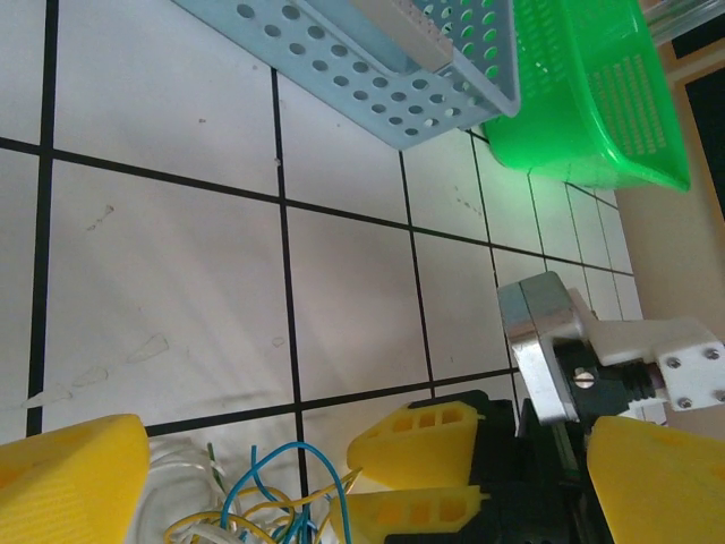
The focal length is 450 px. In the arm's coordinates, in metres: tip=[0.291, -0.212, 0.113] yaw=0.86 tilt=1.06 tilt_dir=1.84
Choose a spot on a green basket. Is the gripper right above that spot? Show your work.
Green basket: pixel (595, 125)
Going straight down, the gripper lands at: (166, 435)
Offset right in the picture ≈ 0.224 m
Offset up in the picture ≈ 0.203 m
Picture right, in the arm's axes = (cos(yaw), sin(yaw)) = (cos(0.86), sin(0.86)) = (0.652, 0.758)
Picture up, in the arm's axes = (-sin(yaw), cos(yaw)) = (-0.758, 0.652)
Move = offset right × picture right + offset up × picture up = 0.224 × (0.652, 0.758) + 0.203 × (-0.758, 0.652) = (-0.008, 0.302) m
Goal = tip + move = (0.291, -0.212) + (-0.008, 0.302) = (0.283, 0.090) m
Length of the move = √((-0.008)² + 0.302²) = 0.302 m
Lined up (within 0.02 m)? 0.302 ≥ 0.02, so no
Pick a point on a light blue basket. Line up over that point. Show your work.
Light blue basket: pixel (321, 42)
Going straight down, the gripper lands at: (166, 435)
Offset right in the picture ≈ 0.030 m
Offset up in the picture ≈ 0.179 m
Picture right, in the arm's axes = (cos(yaw), sin(yaw)) = (cos(0.86), sin(0.86)) = (0.652, 0.758)
Picture up, in the arm's axes = (-sin(yaw), cos(yaw)) = (-0.758, 0.652)
Move = offset right × picture right + offset up × picture up = 0.030 × (0.652, 0.758) + 0.179 × (-0.758, 0.652) = (-0.116, 0.139) m
Goal = tip + move = (0.291, -0.212) + (-0.116, 0.139) = (0.175, -0.073) m
Length of the move = √((-0.116)² + 0.139²) = 0.181 m
Lined up before moving (within 0.02 m)? 0.181 ≥ 0.02, so no
